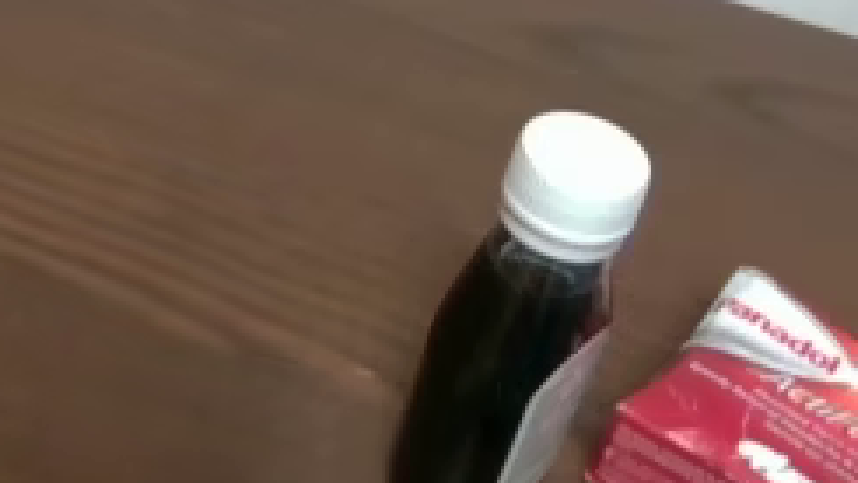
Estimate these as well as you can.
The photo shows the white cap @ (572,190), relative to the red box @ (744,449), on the left.
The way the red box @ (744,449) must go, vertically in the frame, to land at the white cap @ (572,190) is up.
